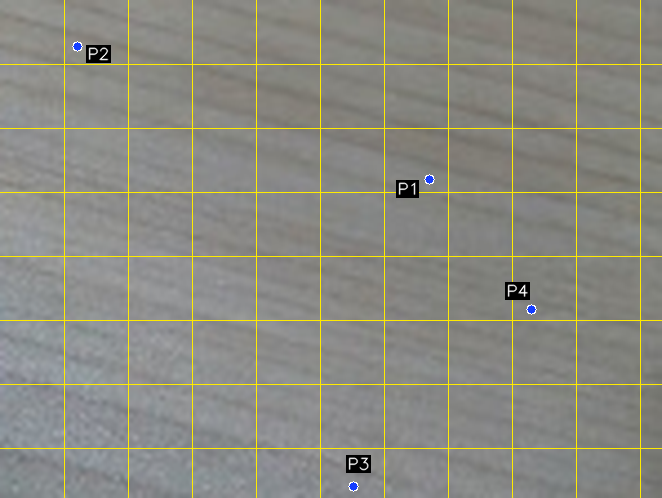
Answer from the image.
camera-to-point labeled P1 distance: 0.111 m
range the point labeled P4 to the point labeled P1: 0.018 m
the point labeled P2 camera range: 0.115 m
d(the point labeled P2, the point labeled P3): 0.061 m
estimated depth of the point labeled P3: 0.096 m
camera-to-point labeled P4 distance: 0.105 m
